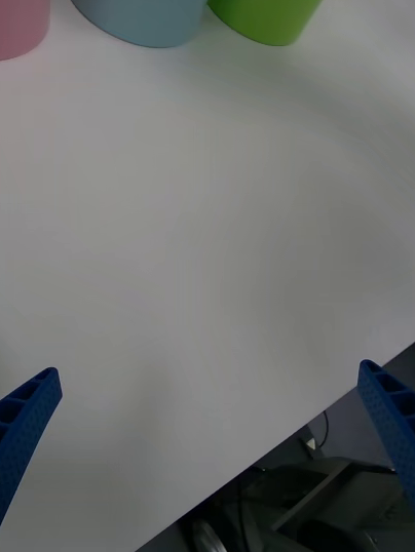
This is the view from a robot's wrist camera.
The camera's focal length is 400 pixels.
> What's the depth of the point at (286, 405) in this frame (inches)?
The camera is 12.8 in from the point at (286, 405).
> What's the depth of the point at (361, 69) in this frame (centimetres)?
It's roughly 57.9 cm from the lens.
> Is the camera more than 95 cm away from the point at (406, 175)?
No.
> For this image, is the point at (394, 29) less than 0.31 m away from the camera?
No.
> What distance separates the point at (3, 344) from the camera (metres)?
It's 0.267 m away.
